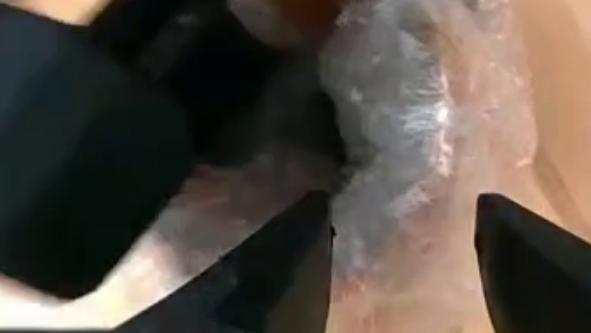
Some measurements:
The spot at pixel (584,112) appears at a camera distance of 18.2cm.
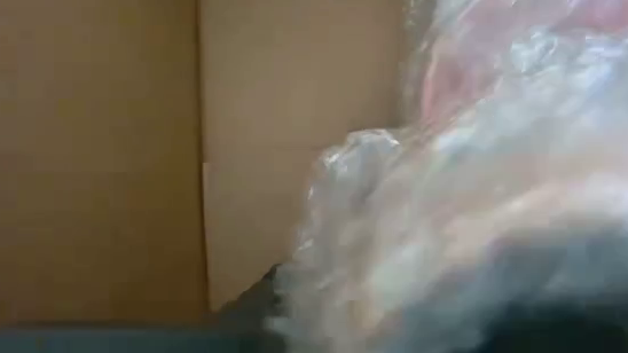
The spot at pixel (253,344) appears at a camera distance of 3.5cm.
